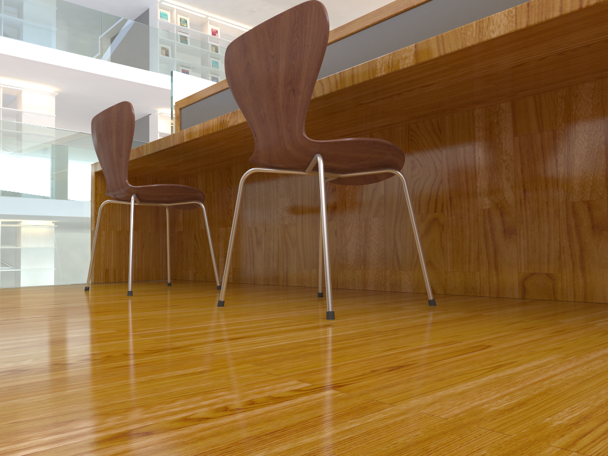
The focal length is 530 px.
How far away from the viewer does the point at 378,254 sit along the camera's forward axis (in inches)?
72.5

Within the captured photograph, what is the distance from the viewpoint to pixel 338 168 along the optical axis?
4.47 ft

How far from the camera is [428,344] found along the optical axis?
764 millimetres

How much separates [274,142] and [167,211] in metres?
1.14

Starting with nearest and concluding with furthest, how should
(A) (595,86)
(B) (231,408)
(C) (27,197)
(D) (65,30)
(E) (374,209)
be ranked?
(B) (231,408), (A) (595,86), (E) (374,209), (C) (27,197), (D) (65,30)

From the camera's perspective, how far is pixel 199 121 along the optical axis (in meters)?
2.85

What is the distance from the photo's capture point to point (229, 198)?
2543 millimetres

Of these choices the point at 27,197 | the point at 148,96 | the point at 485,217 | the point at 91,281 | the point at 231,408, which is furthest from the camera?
the point at 148,96

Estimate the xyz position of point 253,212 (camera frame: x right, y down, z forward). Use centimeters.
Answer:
(-23, -7, 240)

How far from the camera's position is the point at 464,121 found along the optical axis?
1.60 metres

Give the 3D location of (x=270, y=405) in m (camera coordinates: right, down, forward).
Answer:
(-0.03, 0.16, 0.47)

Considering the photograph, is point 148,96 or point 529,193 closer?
point 529,193

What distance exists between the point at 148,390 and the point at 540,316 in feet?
2.72

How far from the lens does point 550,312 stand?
1.14 m

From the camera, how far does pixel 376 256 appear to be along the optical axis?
185 centimetres

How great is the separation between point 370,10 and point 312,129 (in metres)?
8.22

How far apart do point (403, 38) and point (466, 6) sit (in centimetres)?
25

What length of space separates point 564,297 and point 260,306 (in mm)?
790

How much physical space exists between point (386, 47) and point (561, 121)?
2.40 feet

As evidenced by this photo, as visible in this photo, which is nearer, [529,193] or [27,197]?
[529,193]

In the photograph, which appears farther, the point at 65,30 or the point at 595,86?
the point at 65,30

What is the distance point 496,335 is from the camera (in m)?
0.84

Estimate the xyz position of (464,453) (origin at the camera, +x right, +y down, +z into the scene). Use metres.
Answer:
(0.11, 0.15, 0.35)
